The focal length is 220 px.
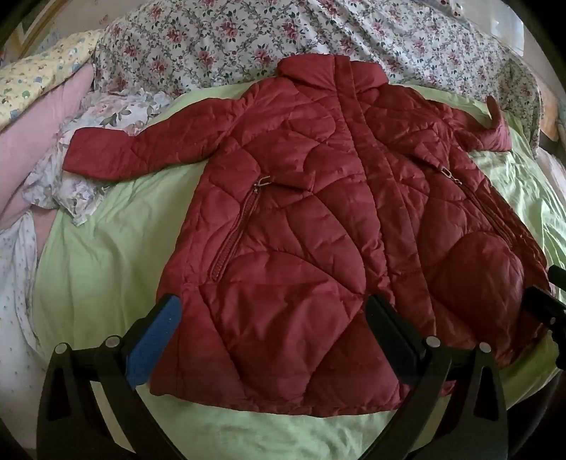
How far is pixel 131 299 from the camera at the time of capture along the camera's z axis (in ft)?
0.786

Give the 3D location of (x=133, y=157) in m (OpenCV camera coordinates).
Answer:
(-0.292, -0.155, 0.372)

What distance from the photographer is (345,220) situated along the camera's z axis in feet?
0.771

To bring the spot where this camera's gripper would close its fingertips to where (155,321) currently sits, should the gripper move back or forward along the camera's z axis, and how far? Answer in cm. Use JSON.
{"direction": "back", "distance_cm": 5.2}

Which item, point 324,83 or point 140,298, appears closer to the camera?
point 140,298

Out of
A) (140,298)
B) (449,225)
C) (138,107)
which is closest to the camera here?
(449,225)

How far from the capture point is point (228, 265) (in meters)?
0.220

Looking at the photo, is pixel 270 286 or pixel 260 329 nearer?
pixel 260 329

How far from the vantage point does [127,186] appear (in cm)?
36.8

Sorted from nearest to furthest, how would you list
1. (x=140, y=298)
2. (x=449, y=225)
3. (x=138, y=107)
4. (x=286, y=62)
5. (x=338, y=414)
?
(x=338, y=414), (x=449, y=225), (x=140, y=298), (x=286, y=62), (x=138, y=107)

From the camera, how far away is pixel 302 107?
0.353 metres

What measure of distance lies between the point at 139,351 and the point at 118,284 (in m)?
0.259

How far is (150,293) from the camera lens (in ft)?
0.801

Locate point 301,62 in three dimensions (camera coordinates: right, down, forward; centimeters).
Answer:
(6.4, -37.1, 37.3)

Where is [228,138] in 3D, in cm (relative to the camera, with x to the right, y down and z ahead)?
(-7.5, -15.6, 34.0)

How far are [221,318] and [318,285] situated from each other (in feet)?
0.312

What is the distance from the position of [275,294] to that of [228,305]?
4.5 cm

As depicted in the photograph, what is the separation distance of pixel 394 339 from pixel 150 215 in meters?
0.355

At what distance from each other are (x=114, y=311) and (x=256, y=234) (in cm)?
23.2

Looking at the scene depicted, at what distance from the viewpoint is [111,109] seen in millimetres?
393

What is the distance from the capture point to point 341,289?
7.88 inches

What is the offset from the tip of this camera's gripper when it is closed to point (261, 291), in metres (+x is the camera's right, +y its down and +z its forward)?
(-0.010, 0.021, 0.068)

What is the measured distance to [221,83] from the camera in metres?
0.484

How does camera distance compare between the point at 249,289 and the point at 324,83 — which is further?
the point at 324,83

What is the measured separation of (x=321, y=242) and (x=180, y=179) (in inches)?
10.40

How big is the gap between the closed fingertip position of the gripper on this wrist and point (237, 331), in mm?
75

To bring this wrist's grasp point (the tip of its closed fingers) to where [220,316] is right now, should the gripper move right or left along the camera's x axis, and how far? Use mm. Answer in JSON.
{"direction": "left", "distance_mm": 47}
